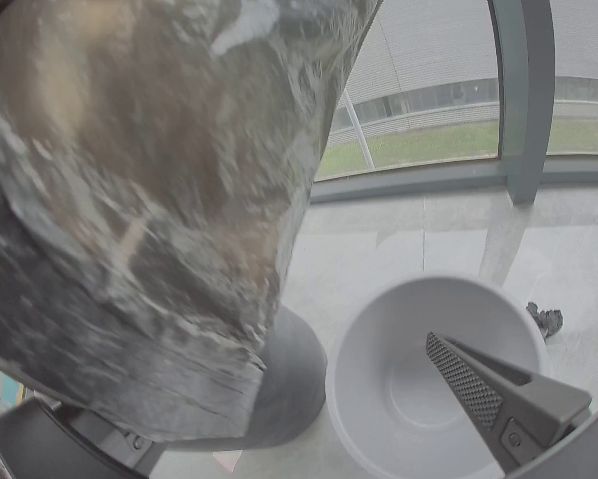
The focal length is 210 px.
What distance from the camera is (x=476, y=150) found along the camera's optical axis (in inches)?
18.84

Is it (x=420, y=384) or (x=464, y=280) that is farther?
(x=420, y=384)

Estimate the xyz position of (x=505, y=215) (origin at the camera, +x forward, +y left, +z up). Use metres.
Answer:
(0.417, -0.565, 0.061)

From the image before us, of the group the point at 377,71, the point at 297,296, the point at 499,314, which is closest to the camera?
the point at 499,314

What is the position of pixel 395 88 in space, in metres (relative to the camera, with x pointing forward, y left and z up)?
(0.440, -0.245, 0.398)

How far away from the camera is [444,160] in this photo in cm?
56.0

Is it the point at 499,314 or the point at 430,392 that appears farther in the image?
the point at 430,392

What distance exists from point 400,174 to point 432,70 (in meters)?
0.358

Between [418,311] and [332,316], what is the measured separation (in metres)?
0.298

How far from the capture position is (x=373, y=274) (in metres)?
0.541

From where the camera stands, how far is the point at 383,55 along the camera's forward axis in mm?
379

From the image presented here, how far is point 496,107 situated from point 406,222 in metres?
0.425

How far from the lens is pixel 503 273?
13.79 inches

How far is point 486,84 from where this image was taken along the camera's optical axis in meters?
0.319

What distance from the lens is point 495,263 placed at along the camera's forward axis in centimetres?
37.4

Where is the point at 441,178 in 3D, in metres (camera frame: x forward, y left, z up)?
(0.561, -0.448, 0.190)

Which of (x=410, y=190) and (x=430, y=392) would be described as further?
(x=410, y=190)

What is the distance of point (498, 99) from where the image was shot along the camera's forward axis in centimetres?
33.1

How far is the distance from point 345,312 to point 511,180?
605 millimetres

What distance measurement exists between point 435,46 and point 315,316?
2.432ft

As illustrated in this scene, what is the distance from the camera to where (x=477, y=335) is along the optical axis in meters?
0.217

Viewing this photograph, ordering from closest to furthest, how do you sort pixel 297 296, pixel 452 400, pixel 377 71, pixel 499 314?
pixel 499 314, pixel 452 400, pixel 377 71, pixel 297 296

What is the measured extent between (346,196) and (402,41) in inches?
21.01
